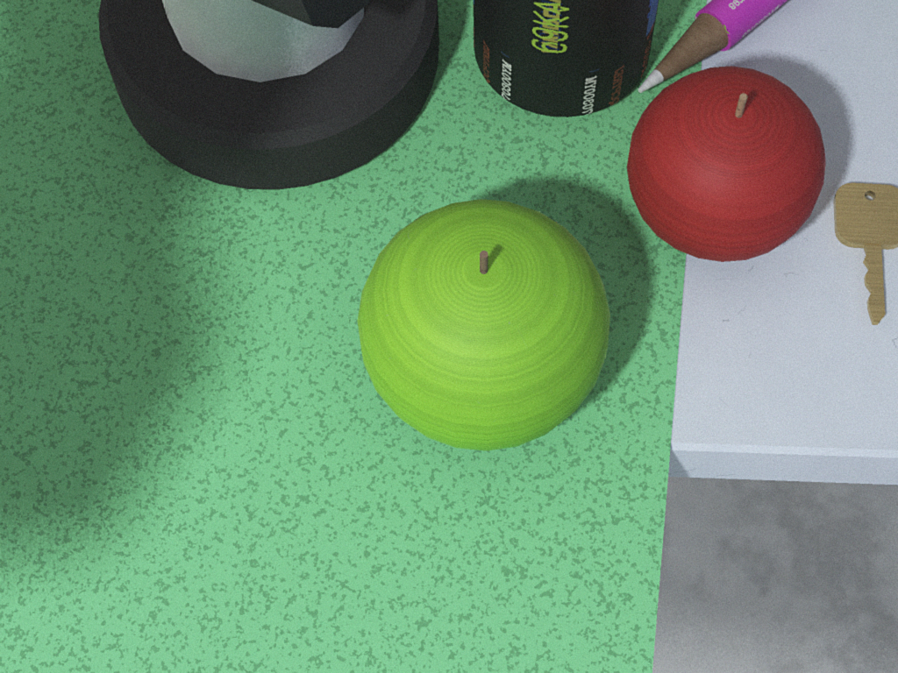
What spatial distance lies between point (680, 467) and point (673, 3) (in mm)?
184

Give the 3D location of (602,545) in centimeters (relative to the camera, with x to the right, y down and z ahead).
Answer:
(5.0, 6.8, 50.2)

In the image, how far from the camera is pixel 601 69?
543 mm

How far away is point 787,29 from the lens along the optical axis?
0.589 m

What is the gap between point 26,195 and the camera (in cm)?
56.3

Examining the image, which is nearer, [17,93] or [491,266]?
[491,266]

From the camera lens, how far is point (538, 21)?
51.8 cm

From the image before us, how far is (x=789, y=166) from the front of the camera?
499mm

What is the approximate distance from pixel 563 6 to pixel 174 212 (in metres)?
0.160

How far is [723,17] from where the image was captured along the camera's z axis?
0.569 meters

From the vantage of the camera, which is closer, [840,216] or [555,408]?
[555,408]

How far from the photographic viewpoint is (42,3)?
0.600 metres

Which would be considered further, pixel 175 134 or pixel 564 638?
pixel 175 134

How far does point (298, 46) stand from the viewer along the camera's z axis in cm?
52.7

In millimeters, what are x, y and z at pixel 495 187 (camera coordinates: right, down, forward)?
(17, -54, 561)

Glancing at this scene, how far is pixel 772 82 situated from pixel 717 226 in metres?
0.052

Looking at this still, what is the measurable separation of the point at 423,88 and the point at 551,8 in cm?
7.1
